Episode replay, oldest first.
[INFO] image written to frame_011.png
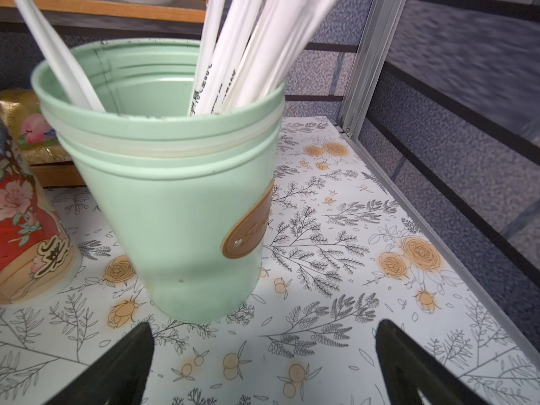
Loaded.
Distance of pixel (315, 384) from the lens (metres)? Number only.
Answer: 0.157
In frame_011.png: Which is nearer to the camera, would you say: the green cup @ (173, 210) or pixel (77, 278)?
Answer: green cup @ (173, 210)
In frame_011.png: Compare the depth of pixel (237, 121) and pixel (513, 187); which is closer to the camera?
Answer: pixel (237, 121)
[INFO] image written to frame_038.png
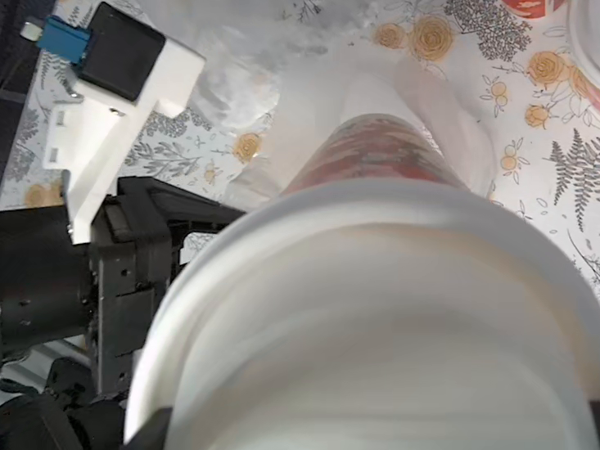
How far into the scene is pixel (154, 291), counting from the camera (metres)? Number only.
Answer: 0.263
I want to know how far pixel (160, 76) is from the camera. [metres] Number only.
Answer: 0.242
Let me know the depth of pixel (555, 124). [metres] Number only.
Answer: 0.432
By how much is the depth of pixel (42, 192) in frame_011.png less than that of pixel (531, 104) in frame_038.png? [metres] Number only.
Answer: 0.284
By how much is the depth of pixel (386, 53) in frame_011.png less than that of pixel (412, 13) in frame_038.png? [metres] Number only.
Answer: 0.078
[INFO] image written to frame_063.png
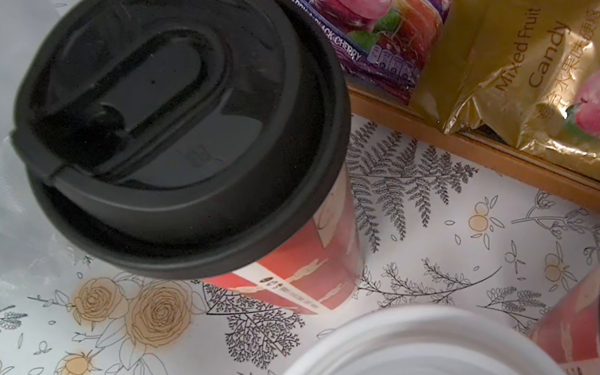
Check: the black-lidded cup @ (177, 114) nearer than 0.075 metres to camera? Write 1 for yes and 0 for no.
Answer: 0
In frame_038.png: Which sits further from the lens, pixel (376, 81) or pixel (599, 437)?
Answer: pixel (376, 81)
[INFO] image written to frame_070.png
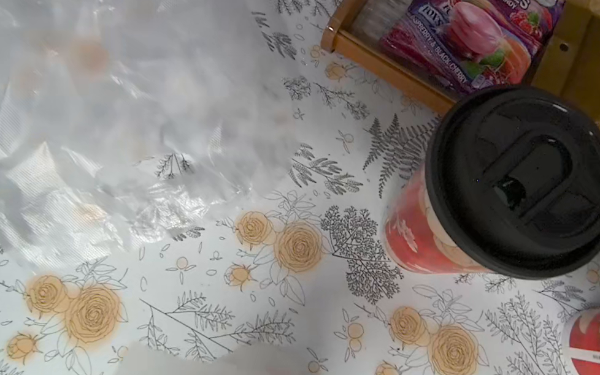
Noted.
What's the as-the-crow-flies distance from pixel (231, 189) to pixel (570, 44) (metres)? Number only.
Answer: 0.326
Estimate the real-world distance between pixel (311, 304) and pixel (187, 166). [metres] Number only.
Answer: 0.155
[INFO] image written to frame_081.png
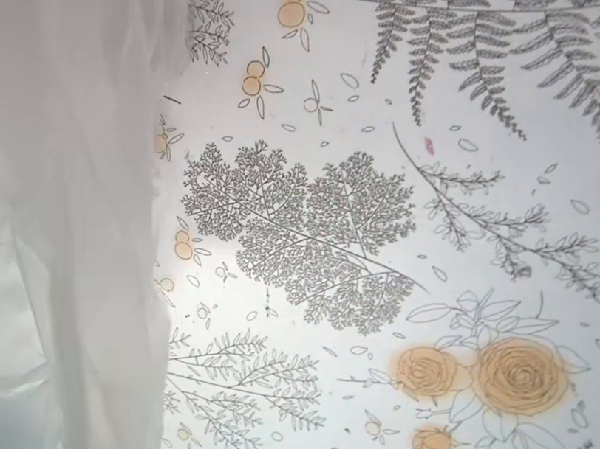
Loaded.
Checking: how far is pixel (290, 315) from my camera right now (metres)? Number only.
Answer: 0.285
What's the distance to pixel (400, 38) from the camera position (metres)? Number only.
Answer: 0.240
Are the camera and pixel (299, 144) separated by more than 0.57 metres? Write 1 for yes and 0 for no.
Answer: 0
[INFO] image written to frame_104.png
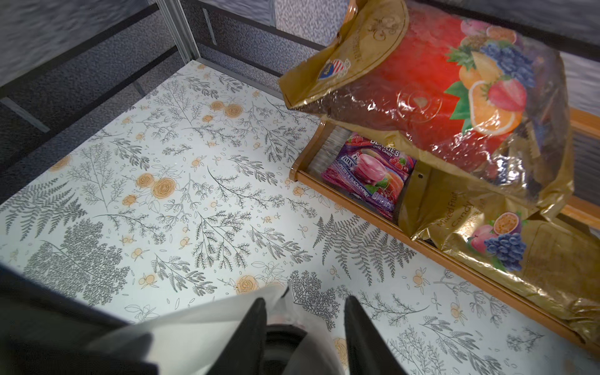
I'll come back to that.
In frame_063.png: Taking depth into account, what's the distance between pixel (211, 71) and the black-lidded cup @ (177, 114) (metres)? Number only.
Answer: 0.015
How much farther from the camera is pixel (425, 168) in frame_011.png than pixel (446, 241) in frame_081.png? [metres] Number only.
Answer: 0.090
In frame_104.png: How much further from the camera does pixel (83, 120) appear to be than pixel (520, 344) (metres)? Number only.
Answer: 0.165
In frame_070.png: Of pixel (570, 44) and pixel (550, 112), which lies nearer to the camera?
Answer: pixel (550, 112)
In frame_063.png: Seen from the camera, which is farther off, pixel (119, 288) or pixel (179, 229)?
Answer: pixel (119, 288)
